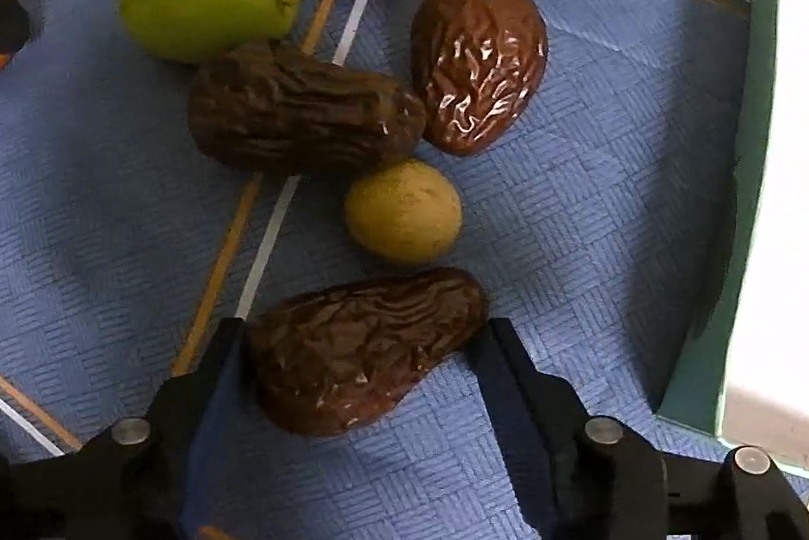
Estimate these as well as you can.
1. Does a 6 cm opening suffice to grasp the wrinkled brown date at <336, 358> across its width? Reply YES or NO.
YES.
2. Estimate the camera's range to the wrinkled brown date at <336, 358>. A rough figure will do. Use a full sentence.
Measured from the camera, the wrinkled brown date at <336, 358> is 10 cm away.
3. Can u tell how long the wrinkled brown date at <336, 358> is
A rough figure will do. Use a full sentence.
The actual length of the wrinkled brown date at <336, 358> is close to 5 cm.
